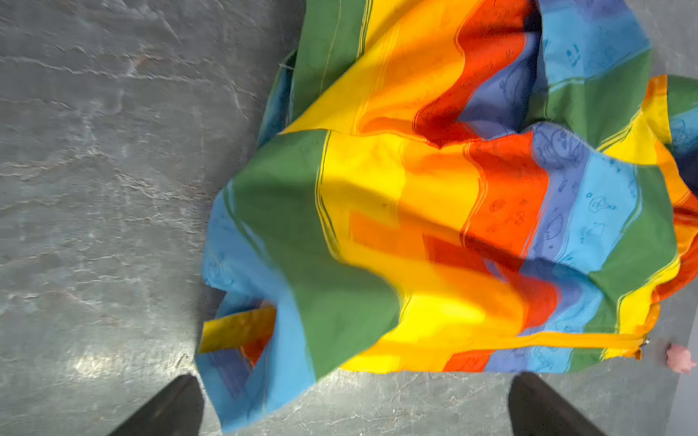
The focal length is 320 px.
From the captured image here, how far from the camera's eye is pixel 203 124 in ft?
0.63

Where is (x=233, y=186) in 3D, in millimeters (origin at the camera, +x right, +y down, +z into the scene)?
(-63, -16, 174)

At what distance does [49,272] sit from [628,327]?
498mm

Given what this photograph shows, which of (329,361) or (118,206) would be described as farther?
(118,206)

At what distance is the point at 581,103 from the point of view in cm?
26.4

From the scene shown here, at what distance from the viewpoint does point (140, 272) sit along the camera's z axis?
7.33 inches

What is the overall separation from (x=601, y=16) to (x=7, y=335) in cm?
45.8

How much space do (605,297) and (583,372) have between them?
18.8cm

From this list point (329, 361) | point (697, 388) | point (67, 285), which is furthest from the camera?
point (697, 388)

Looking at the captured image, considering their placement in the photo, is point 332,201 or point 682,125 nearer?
point 332,201

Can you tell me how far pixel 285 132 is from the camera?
0.18 m

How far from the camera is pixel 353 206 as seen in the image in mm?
195

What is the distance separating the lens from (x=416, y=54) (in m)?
0.21

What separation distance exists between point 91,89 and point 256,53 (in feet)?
0.29

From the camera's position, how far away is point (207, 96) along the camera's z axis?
0.19m

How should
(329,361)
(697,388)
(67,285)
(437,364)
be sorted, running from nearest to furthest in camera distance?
(329,361)
(67,285)
(437,364)
(697,388)

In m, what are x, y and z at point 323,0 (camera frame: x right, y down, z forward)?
(-0.015, -0.118, 0.183)

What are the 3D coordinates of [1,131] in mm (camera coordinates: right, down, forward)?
(-168, -39, 153)

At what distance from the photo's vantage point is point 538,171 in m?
0.24

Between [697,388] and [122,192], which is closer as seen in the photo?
[122,192]

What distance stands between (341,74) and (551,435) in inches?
7.66

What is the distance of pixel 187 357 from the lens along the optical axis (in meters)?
0.20

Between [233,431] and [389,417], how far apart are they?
134 millimetres
